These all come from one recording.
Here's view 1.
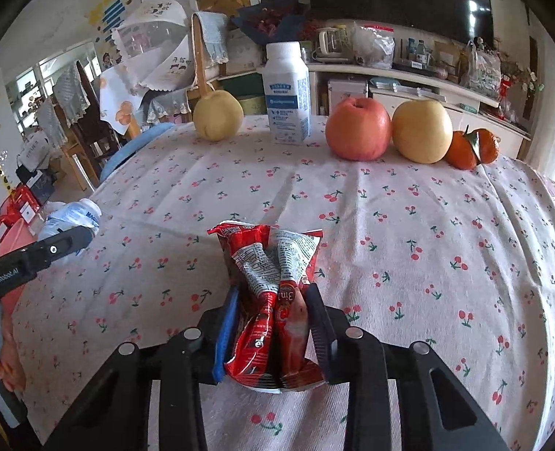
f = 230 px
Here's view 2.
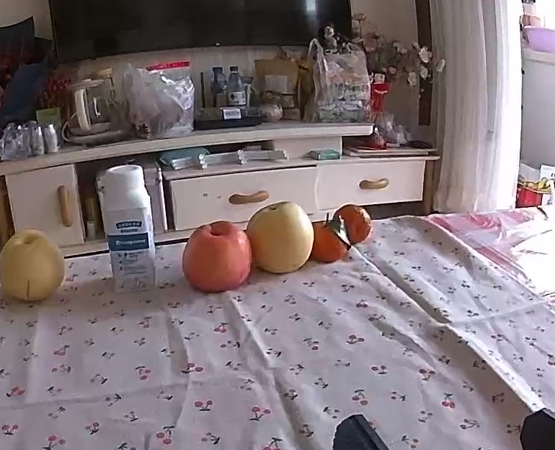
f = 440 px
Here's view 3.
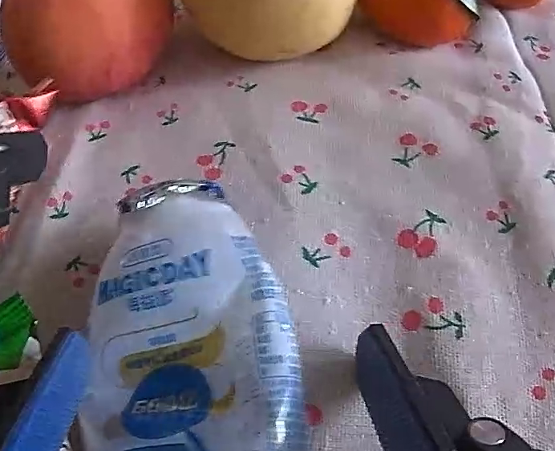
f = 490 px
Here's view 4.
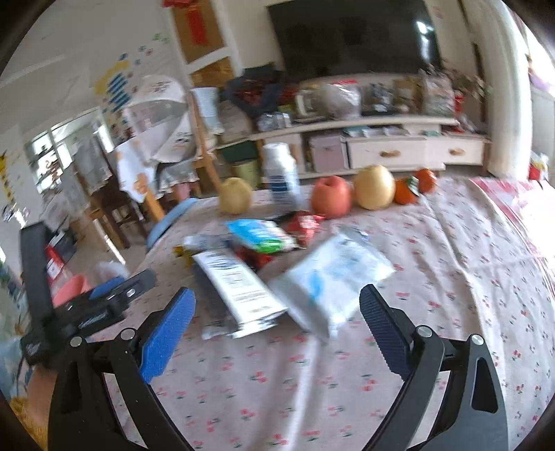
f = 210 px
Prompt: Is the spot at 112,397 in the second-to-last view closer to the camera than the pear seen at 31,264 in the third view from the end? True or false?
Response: True.

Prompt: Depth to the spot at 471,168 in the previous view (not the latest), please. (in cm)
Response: 16.3

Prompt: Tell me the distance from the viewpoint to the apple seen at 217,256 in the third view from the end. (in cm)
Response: 45.4

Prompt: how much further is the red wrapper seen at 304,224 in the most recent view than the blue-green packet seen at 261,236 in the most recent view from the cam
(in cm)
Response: 7.3

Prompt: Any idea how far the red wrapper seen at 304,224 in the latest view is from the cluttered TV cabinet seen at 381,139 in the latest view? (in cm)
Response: 117.2

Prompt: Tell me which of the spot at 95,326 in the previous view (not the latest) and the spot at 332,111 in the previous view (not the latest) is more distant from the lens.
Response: spot at 332,111 in the previous view (not the latest)

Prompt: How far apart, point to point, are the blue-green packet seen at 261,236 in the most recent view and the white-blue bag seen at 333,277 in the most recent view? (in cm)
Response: 10.5

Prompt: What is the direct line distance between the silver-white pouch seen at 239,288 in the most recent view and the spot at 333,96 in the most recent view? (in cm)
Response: 130.1

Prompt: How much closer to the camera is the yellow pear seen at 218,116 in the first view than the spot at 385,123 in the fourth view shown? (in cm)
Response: 89.0

